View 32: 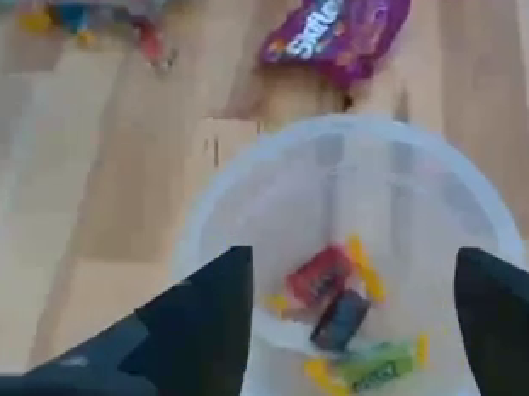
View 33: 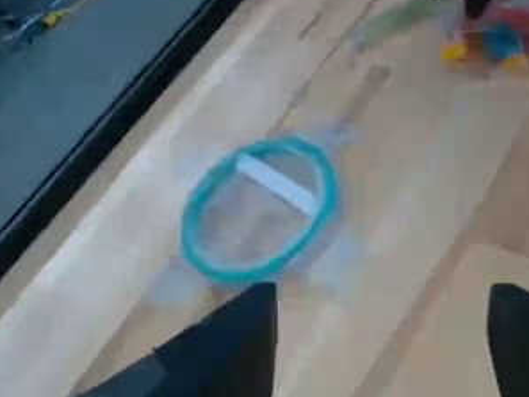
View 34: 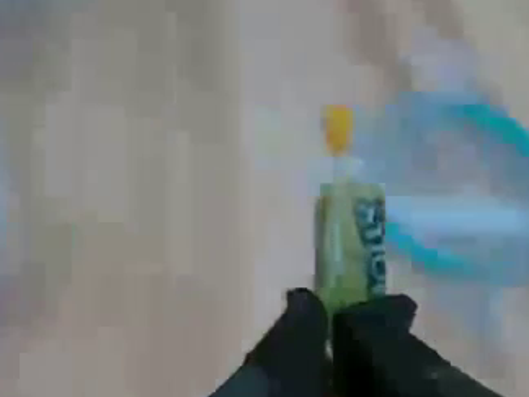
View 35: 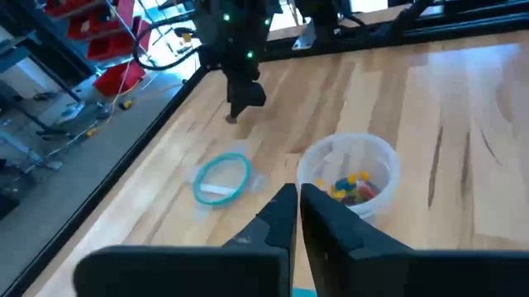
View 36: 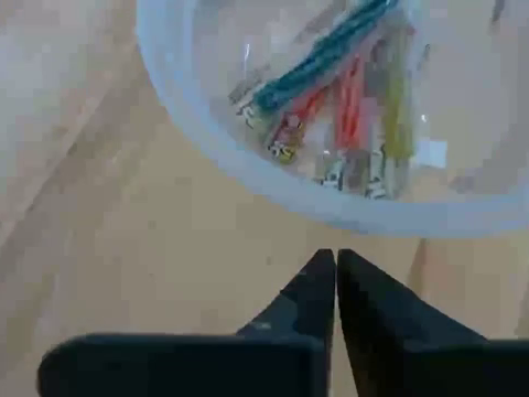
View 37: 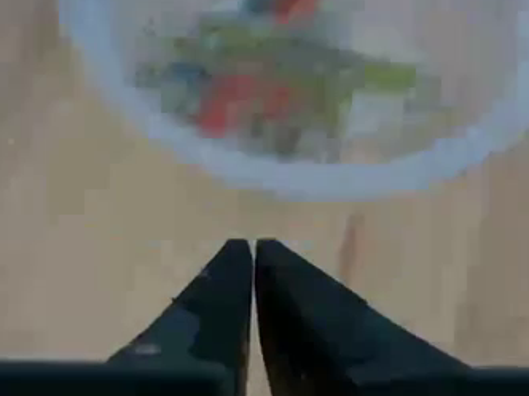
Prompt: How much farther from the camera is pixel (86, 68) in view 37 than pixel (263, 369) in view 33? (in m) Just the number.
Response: 0.153

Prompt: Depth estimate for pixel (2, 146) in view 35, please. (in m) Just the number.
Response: 2.139

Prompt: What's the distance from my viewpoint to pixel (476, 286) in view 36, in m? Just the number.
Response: 0.141

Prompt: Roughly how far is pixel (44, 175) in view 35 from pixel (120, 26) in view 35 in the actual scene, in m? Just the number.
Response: 1.526

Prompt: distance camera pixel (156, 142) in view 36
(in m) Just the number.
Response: 0.180

